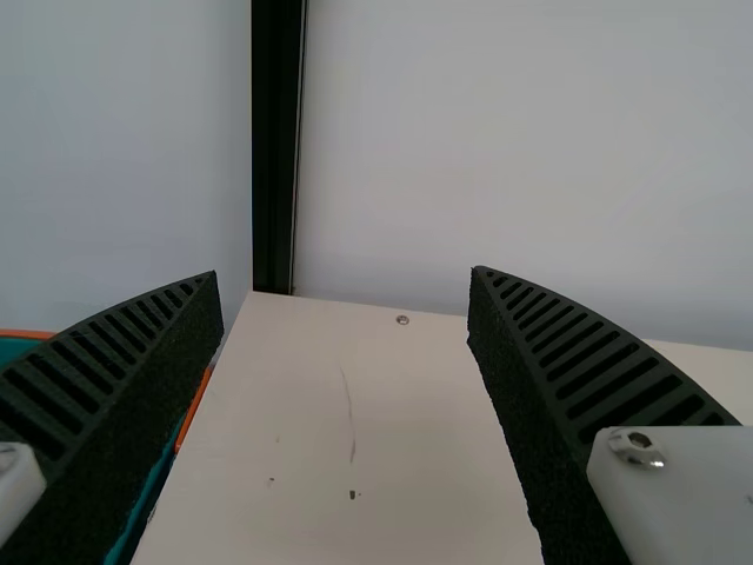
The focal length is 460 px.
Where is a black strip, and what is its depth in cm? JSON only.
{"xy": [278, 20], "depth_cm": 37.0}
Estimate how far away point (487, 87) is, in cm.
43.4
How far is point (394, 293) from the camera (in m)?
0.554
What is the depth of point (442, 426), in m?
0.388
